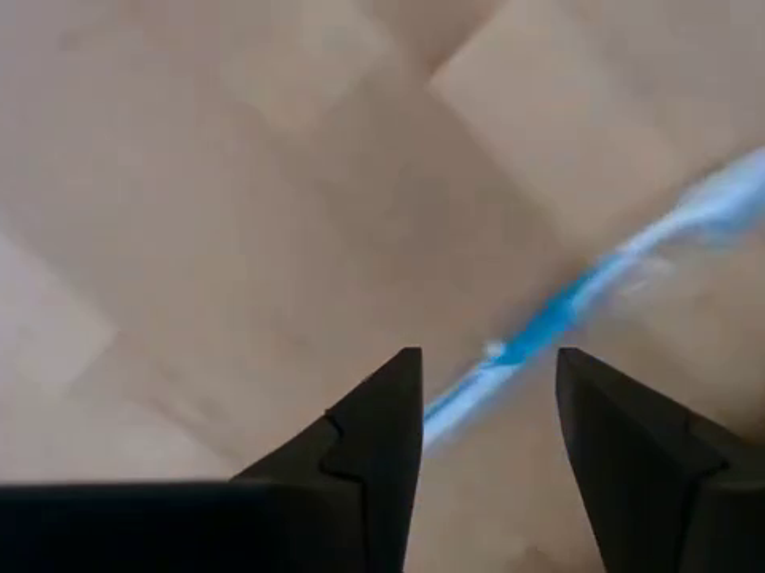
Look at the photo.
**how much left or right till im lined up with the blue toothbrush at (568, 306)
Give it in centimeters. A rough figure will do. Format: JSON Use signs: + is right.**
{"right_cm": 3}

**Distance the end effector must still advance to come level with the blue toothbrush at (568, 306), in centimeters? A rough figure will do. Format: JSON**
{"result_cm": 6}

